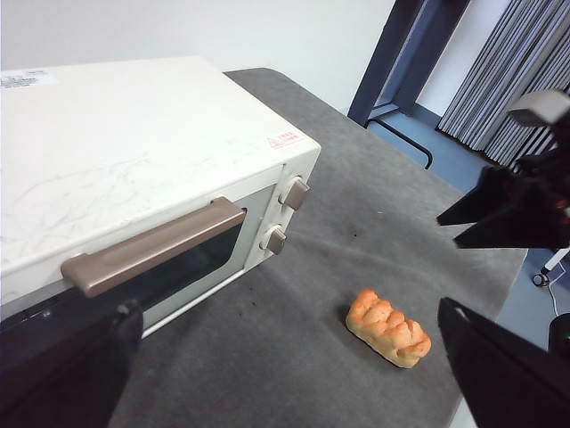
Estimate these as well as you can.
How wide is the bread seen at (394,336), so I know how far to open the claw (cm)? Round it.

6 cm

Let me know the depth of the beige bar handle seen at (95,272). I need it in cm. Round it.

24 cm

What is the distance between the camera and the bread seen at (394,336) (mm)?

488 mm

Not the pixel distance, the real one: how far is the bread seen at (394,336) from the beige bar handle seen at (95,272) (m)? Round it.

0.36 m

